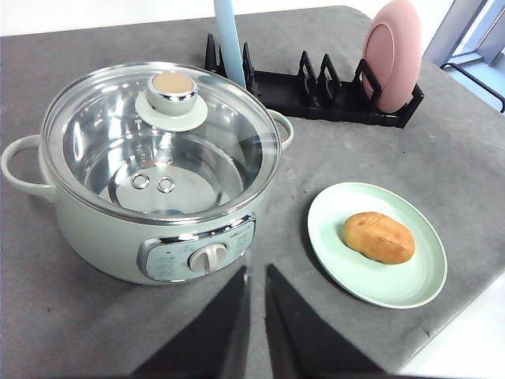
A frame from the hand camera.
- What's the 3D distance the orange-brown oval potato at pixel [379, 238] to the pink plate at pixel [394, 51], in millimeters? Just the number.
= 336
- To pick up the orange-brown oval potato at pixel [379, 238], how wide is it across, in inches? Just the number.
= 2.5
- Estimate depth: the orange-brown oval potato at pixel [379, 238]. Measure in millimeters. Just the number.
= 475
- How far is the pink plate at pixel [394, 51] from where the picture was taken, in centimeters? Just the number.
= 61.3
